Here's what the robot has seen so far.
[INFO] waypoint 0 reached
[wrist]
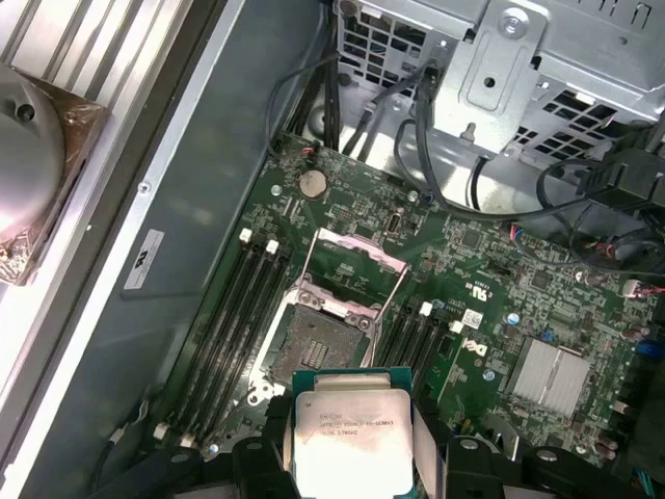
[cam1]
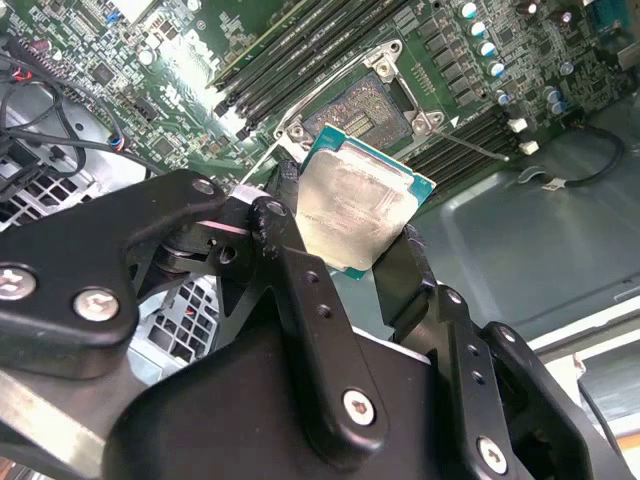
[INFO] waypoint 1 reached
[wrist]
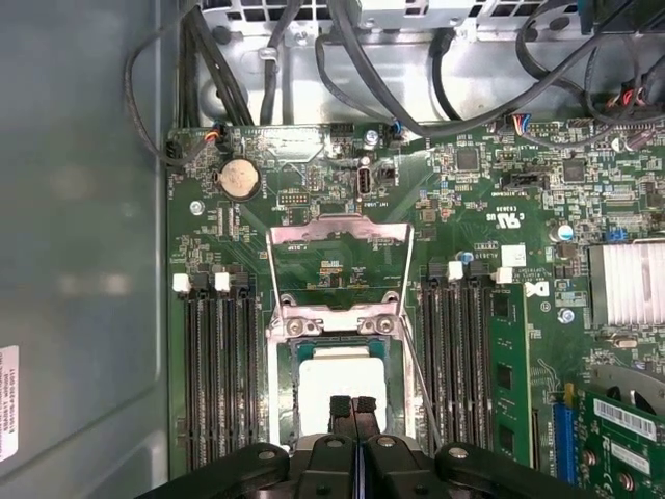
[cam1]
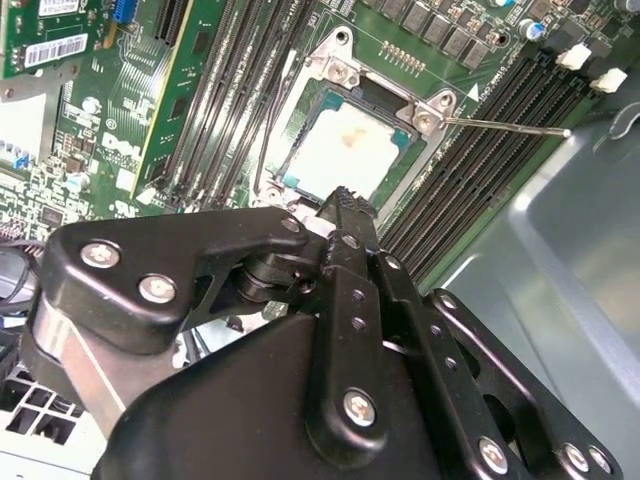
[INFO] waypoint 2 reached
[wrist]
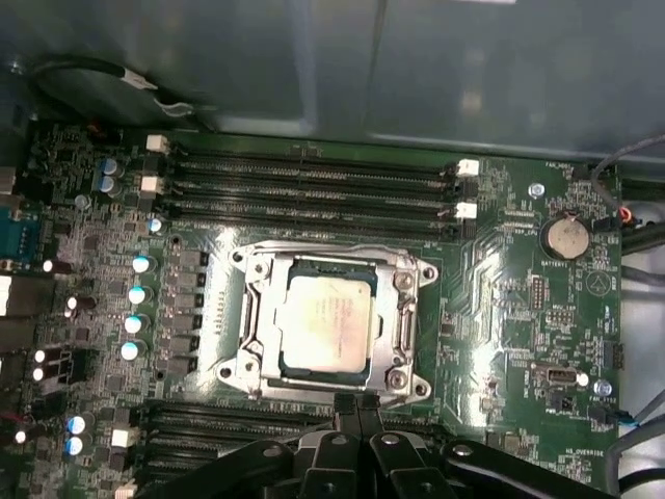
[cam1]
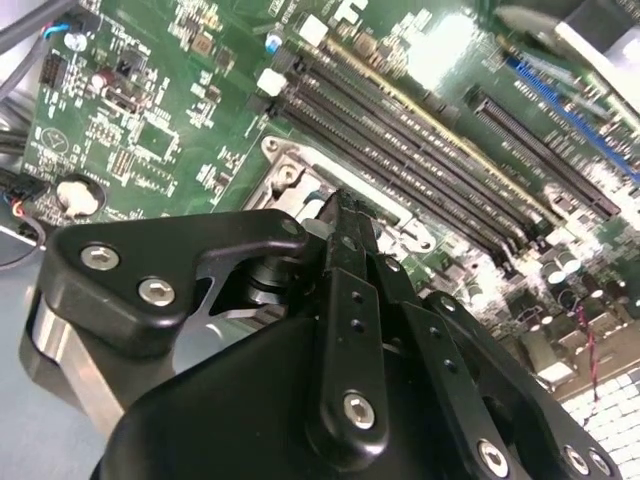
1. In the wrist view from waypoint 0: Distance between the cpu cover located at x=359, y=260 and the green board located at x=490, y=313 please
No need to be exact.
~10 centimeters.
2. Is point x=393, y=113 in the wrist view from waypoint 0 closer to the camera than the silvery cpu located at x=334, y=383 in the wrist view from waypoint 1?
No.
